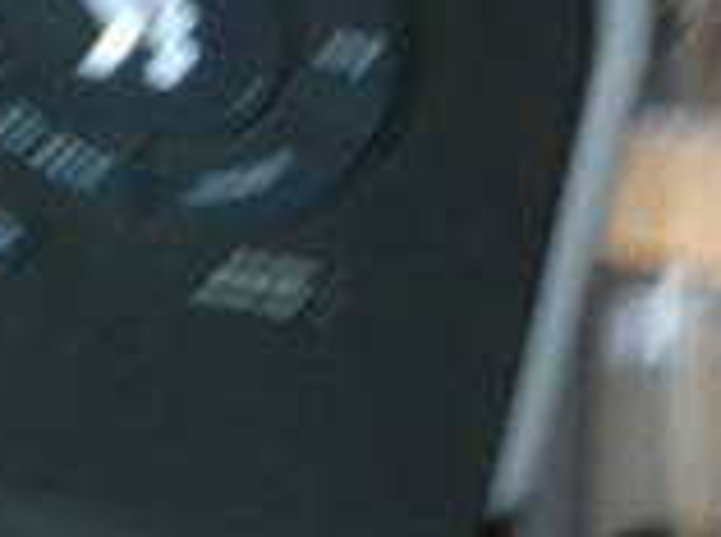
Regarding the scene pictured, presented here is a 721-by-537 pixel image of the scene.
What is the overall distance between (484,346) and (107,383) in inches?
2.40

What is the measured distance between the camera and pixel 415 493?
0.23 metres

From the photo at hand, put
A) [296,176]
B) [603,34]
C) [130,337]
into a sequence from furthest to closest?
[130,337], [296,176], [603,34]

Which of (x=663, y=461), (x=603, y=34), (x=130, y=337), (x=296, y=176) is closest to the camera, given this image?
(x=603, y=34)

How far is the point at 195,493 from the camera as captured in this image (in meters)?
0.24

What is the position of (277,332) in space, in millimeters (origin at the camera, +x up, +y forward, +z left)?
(-9, 203, 12)

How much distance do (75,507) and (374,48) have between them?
11.7 centimetres

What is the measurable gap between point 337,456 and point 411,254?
48 mm

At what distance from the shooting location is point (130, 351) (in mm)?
213

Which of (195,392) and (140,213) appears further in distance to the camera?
(195,392)

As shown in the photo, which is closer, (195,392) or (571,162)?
(571,162)

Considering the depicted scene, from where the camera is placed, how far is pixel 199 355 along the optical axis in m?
0.21

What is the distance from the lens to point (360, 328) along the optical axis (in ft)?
0.66

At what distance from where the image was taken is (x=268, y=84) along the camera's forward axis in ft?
0.56

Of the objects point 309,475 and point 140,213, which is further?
point 309,475

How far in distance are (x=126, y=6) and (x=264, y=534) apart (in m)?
0.11

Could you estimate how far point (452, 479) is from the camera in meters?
0.22

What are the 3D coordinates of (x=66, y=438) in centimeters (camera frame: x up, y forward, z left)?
(-2.8, 23.2, 4.8)

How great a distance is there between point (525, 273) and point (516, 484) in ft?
0.16

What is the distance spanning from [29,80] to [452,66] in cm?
5.4

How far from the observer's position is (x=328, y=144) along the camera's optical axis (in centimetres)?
17.5

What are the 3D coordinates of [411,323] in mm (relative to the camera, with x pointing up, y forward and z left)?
(-8, 197, -7)

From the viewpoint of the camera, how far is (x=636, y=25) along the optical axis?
15.8cm
